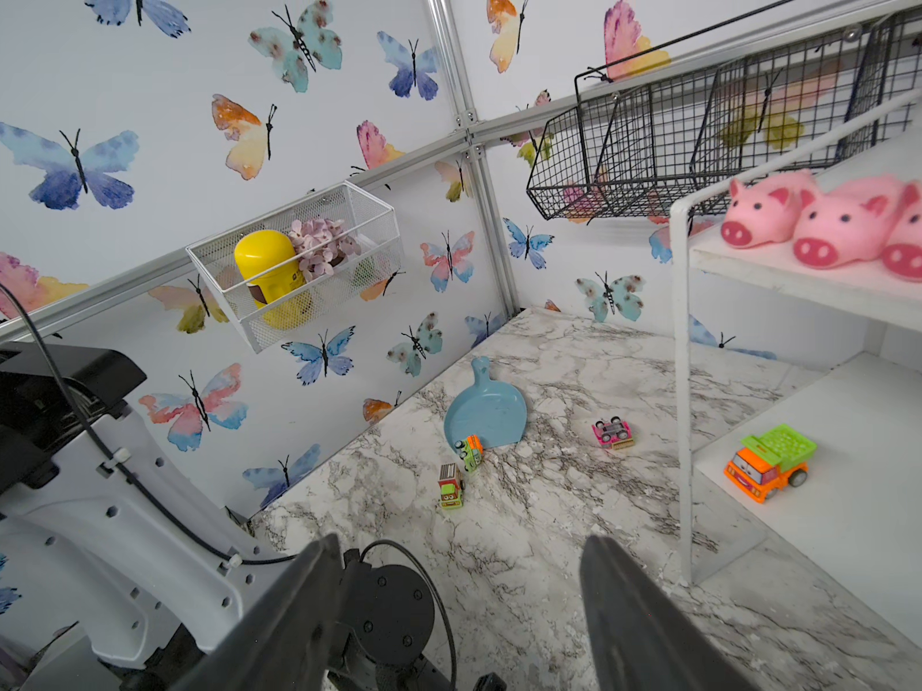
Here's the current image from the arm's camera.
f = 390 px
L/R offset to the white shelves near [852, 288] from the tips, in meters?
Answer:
right 0.166 meters
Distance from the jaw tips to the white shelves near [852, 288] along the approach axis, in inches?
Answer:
3.6 inches
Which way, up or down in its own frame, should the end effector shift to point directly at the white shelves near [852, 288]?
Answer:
up
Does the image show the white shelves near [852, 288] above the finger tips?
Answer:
yes
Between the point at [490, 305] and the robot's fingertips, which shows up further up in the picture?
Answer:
the point at [490, 305]
